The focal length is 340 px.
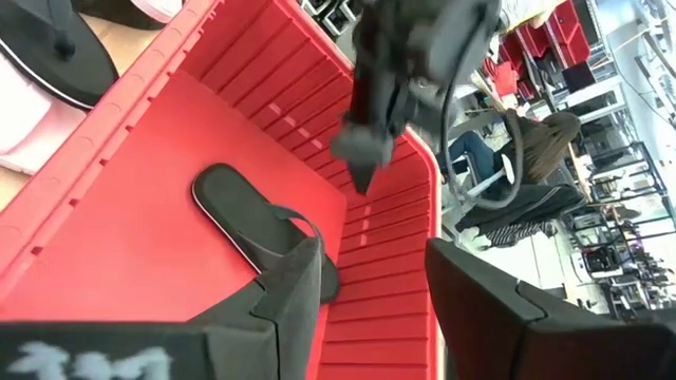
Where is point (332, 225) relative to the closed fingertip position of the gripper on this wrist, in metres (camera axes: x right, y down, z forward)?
(-0.025, 0.044, 0.532)

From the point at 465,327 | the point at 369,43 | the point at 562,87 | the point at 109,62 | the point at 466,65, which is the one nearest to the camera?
the point at 465,327

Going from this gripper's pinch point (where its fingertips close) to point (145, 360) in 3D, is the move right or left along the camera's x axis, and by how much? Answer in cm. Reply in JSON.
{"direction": "left", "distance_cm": 3.1}

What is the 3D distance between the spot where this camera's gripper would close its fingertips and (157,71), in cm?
23.7

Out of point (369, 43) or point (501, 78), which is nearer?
point (369, 43)

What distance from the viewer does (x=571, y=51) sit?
3858mm

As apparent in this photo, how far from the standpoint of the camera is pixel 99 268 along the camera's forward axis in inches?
13.77

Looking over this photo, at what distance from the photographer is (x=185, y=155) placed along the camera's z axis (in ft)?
1.54

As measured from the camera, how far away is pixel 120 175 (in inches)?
15.72

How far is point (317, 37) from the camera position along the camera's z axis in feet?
1.48

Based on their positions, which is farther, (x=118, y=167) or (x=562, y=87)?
(x=562, y=87)

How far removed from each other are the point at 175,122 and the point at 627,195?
6.52m

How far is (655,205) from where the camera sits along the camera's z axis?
16.170ft

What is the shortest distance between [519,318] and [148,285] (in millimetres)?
414

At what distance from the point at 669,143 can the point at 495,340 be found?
6.58 meters

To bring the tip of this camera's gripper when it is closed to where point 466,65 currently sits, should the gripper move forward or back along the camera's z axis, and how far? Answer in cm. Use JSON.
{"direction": "forward", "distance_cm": 15.4}

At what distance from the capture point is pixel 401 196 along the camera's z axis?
1.950 feet

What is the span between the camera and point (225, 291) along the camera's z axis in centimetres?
44.6

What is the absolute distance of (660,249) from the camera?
4.88 m

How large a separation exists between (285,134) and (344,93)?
13.9 centimetres

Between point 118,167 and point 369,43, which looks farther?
point 118,167

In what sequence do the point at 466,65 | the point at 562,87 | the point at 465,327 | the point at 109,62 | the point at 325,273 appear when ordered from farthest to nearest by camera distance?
the point at 562,87 → the point at 325,273 → the point at 109,62 → the point at 466,65 → the point at 465,327

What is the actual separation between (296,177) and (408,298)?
28.4 centimetres

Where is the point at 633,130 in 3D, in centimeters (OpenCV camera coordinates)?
(426.9, -89.7, 488.9)

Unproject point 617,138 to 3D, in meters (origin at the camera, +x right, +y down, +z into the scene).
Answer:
(4.104, -0.787, 4.969)

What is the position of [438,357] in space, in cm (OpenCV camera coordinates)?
(11.7, 19.6, 40.1)

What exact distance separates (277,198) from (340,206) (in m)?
0.16
